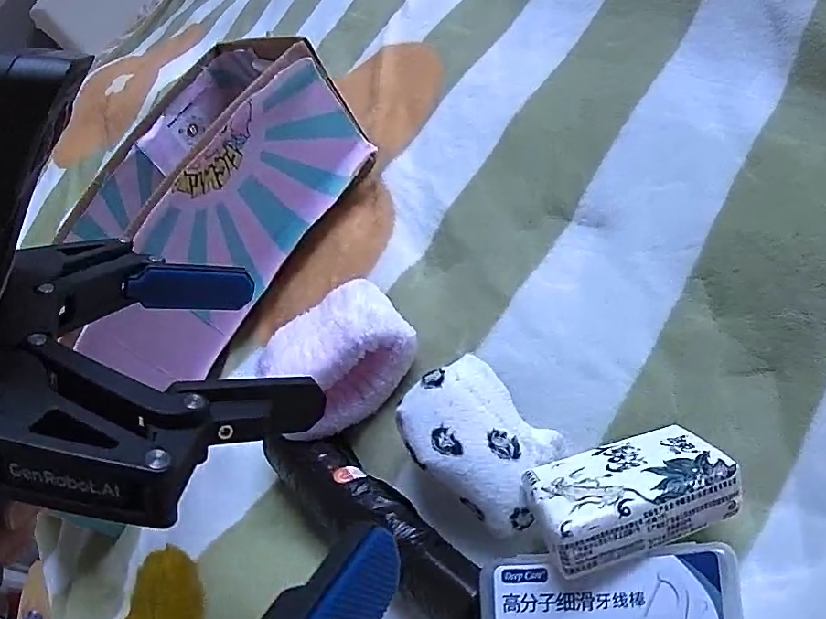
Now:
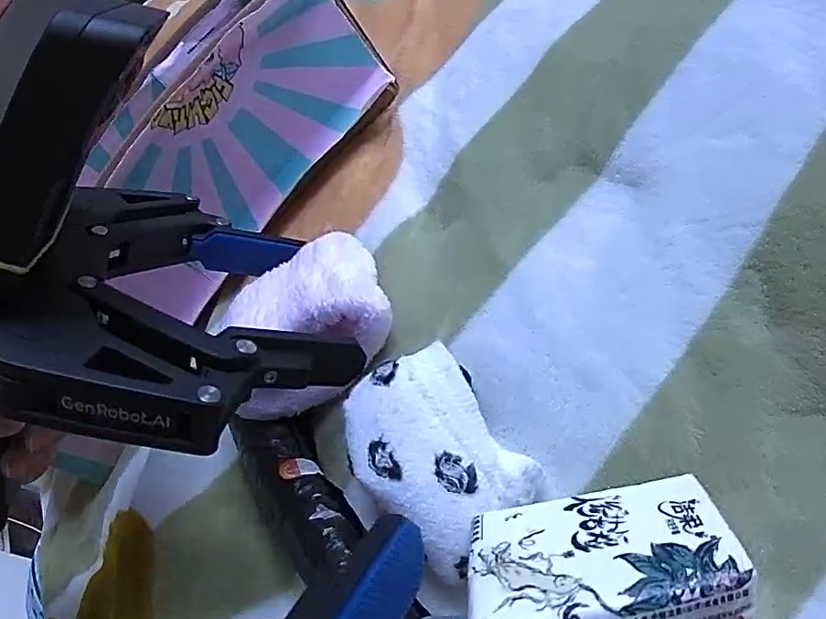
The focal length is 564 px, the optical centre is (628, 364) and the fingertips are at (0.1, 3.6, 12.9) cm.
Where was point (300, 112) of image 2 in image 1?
[298, 179]
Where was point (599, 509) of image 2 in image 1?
[619, 450]
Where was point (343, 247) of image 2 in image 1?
[366, 290]
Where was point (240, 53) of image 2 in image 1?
[248, 126]
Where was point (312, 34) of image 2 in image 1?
[307, 109]
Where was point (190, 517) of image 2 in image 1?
[233, 541]
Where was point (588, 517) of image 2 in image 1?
[613, 456]
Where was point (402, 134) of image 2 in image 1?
[390, 197]
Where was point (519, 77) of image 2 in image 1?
[488, 144]
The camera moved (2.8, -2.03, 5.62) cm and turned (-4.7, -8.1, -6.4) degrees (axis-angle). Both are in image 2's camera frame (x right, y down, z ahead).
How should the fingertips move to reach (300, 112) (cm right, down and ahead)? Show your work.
In image 1: (298, 179)
Lens distortion: too large to triangulate
Depth ≈ 22.3 cm
Right of the camera ≈ -16.2 cm
Down from the camera ≈ -12.4 cm
Offset = (right, down, depth) - fingertips = (-16.2, -12.4, 22.3) - (0.1, 3.6, 12.9) = (-16.3, -16.0, 9.4) cm
Is that point where the fingertips would close? no
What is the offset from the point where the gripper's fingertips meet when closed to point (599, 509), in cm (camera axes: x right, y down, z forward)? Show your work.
In image 1: (619, 450)
Lens distortion: small
Corrected for the turn = (619, 450) rotated by (4.7, 8.1, 6.4) degrees = (692, 406)
Parallax in y = 406 - 509 = -103 px
Pixels from centre = 406 - 364 = 42 px
Depth = (focal length · move down - pixels from centre · move ahead) / parallax = (564 · (-2.03) - 42 · 5.62) / (-103) = (-1144.92 - 236.04) / (-103) = -1380.96 / (-103) = 13.4 cm
Right of the camera = (x - centre x) · depth / focal length = (599 - 628) · 13.4 / 564 = -0.7 cm
Down from the camera = (y - centre y) · depth / focal length = (509 - 364) · 13.4 / 564 = 3.4 cm
Offset = (right, down, depth) - fingertips = (-0.7, 3.4, 13.4) - (0.1, 3.6, 12.9) = (-0.8, -0.2, 0.5) cm
Is that point where the fingertips would close? yes
